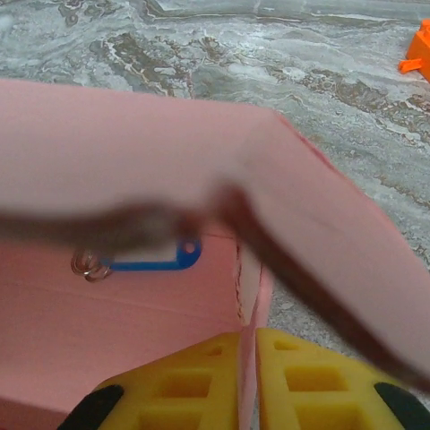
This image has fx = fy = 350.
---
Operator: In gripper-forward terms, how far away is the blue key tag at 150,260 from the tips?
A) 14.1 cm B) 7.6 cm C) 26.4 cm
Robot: B
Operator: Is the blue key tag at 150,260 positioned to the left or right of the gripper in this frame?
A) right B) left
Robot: B
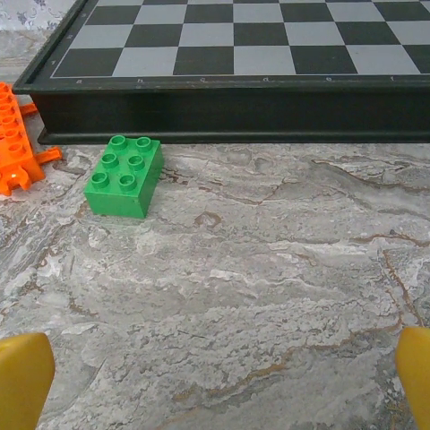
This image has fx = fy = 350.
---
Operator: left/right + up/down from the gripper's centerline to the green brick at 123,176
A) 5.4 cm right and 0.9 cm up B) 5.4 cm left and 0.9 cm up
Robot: B
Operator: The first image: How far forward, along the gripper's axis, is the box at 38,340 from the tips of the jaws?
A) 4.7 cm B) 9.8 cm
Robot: A
